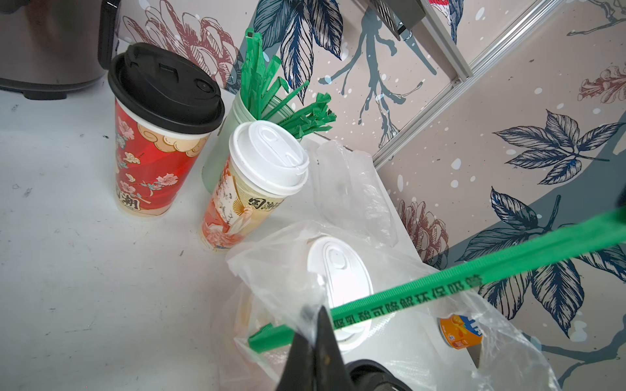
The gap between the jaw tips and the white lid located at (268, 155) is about 146 millimetres.
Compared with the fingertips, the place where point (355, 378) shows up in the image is lower.
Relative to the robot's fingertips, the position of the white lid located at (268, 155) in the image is higher.
